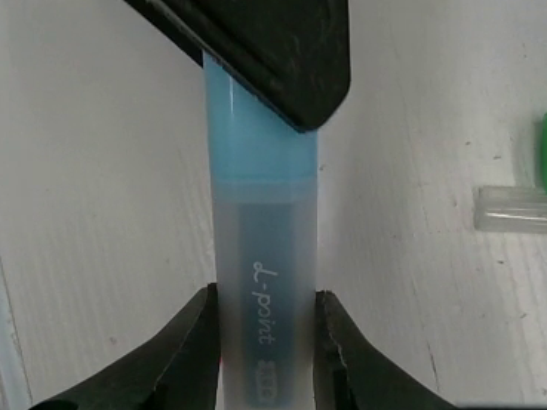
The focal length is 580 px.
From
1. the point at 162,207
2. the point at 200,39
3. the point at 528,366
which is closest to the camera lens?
the point at 200,39

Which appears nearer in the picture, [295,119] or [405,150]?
[295,119]

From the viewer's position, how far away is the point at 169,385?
0.282 ft

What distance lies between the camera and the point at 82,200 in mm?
225

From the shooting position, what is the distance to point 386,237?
19.8 cm

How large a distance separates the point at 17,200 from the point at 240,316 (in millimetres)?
132

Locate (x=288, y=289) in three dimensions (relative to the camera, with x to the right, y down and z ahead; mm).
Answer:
(4, 21, 140)

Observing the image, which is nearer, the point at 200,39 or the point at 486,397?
the point at 200,39

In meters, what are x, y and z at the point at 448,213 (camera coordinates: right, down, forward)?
(0.059, 0.003, 0.193)

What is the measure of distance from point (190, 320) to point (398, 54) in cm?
12.5

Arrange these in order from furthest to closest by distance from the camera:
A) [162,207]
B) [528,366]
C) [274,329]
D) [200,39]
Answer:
[162,207]
[528,366]
[274,329]
[200,39]

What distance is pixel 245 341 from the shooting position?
0.145 m

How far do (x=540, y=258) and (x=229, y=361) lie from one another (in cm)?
10.8

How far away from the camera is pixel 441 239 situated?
0.193m

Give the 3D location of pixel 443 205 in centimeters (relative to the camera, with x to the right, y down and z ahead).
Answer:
(5.7, 0.0, 19.3)

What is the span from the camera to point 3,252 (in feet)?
0.764

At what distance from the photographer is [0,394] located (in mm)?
233

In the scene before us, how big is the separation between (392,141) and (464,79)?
0.102ft

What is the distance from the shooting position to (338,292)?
20.1 centimetres

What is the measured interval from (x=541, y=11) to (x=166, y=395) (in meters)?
0.173

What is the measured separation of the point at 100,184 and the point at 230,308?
102 mm

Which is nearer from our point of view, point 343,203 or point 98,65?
point 343,203

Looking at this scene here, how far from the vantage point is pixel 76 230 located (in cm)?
22.5
